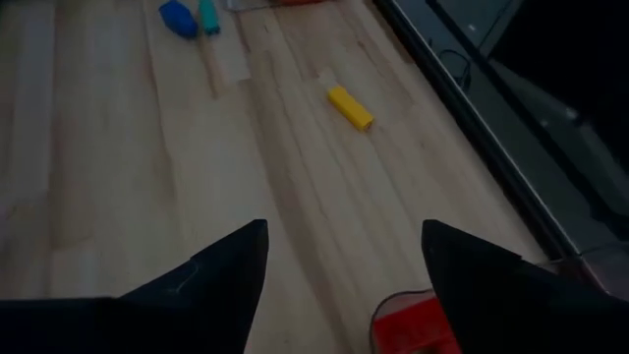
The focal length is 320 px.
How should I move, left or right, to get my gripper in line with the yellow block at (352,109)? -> Right.
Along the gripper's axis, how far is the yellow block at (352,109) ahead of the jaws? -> About 13.6 in.
